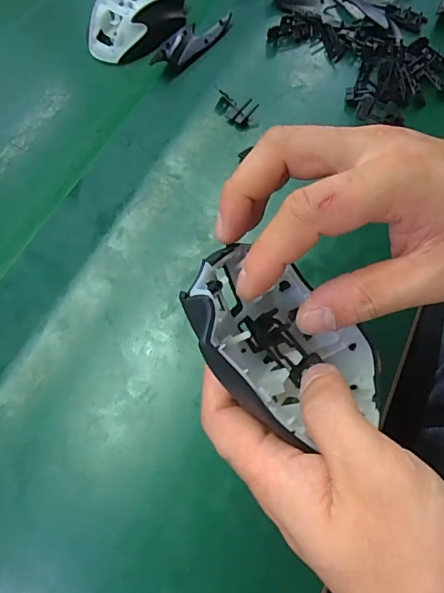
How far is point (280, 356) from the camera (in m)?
0.198
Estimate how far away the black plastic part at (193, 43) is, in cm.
44.6
